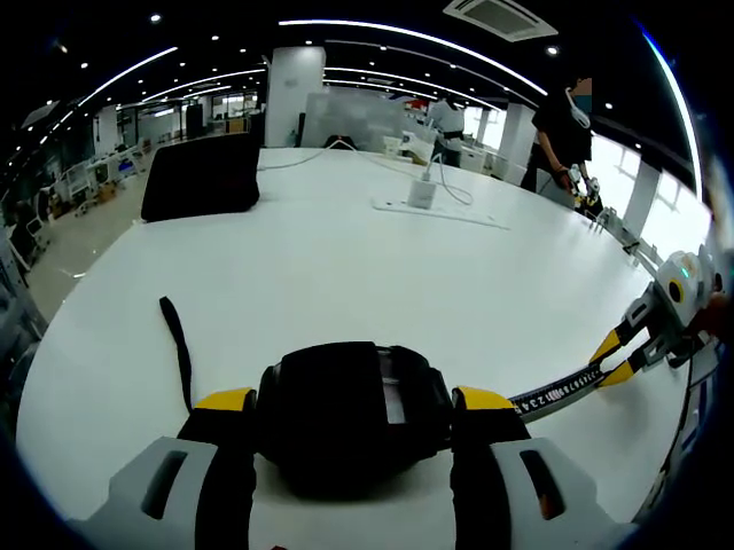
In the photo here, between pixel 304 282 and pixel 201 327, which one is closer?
pixel 201 327

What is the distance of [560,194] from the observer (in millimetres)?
993

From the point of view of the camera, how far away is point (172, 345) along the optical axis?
159 mm

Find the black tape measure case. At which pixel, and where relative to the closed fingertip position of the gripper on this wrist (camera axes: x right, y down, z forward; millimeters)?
(345, 430), offset (-8, -10, -50)

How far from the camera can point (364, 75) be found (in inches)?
178.17

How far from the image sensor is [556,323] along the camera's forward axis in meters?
0.236

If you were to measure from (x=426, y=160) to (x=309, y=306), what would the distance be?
31.88 inches

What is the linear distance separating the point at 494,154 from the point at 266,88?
211.90 inches

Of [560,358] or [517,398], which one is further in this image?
[560,358]

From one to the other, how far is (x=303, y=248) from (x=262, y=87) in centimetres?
569.1

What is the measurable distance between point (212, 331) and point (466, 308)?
0.251 metres

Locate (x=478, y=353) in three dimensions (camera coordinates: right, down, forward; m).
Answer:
(0.108, 0.069, 0.196)

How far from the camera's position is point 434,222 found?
408 millimetres

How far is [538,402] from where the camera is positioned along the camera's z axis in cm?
14.4

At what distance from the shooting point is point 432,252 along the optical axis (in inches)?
12.81

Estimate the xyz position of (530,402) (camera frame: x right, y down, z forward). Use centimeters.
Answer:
(14.2, 10.4, 14.6)

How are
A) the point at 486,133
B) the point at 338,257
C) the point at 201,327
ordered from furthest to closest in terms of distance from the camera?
the point at 486,133, the point at 338,257, the point at 201,327

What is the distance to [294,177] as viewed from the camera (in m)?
0.539
